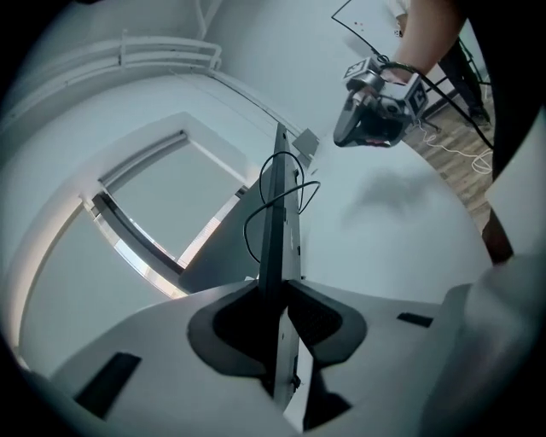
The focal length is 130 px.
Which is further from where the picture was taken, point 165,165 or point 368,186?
point 165,165

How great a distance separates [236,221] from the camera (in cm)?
50.0

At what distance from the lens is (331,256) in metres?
0.276

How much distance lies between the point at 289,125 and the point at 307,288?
1.866 metres

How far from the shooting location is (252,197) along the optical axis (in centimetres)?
58.8

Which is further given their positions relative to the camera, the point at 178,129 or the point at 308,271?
the point at 178,129

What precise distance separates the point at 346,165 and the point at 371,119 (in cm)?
37.0

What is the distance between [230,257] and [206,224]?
0.350 m

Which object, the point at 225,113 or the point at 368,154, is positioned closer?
the point at 368,154

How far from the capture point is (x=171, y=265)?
0.536 meters

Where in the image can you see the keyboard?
[275,214]

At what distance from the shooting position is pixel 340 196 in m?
0.398

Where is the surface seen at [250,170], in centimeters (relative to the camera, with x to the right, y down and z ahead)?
(-16.5, -33.8, 86.7)

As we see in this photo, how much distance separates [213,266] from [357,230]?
0.435 metres

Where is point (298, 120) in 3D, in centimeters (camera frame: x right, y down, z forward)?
(35.1, -140.3, 157.4)

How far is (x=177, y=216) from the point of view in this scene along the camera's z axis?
23.78 inches

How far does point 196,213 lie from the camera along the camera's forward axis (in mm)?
670

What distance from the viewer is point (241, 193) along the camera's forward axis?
39.45 inches
